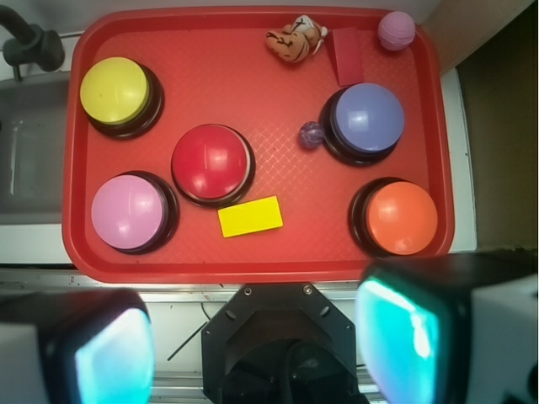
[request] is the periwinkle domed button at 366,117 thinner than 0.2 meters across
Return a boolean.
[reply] true
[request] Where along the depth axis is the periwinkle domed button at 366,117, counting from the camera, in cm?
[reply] 26.8 centimeters
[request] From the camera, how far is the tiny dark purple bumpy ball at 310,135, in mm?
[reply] 276 millimeters
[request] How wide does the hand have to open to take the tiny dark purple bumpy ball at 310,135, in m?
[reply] 0.025 meters
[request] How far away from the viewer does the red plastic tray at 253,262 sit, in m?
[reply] 0.292 meters
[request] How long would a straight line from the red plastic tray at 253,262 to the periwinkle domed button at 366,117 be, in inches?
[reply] 7.3 inches
